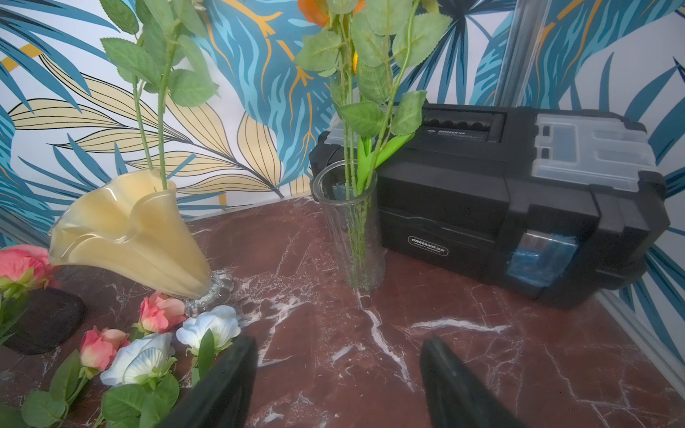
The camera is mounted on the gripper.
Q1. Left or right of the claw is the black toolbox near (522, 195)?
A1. Right.

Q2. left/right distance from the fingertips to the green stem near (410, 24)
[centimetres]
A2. 6.3 cm to the right.

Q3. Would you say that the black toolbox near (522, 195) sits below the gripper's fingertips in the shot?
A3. No.

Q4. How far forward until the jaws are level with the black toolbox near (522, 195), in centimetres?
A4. Approximately 17.5 cm.

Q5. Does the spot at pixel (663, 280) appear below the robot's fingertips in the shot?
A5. No.

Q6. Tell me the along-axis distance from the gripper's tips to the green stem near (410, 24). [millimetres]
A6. Approximately 196 mm.

